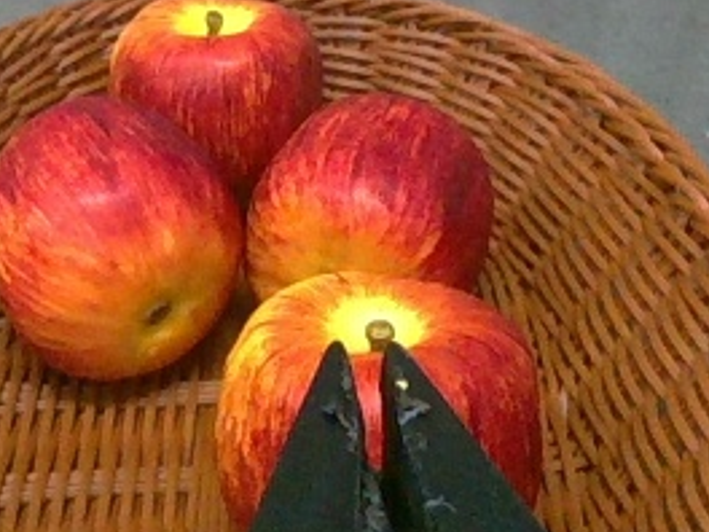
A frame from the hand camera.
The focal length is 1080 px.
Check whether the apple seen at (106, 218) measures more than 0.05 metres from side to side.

yep

